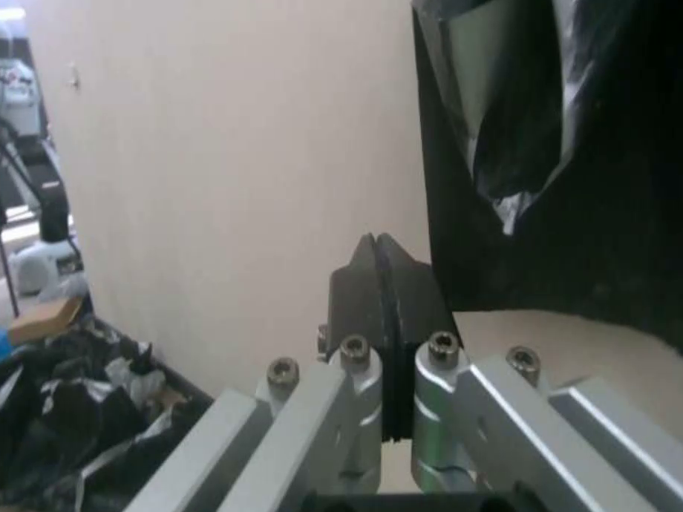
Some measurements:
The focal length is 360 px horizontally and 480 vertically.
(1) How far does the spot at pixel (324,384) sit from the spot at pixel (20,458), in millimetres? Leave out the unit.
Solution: 1127
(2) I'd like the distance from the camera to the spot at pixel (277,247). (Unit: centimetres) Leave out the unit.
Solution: 65.0
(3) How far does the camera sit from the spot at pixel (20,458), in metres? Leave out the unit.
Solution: 0.853
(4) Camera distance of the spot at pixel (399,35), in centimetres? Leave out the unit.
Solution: 41.5
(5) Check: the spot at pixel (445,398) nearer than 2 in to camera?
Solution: no
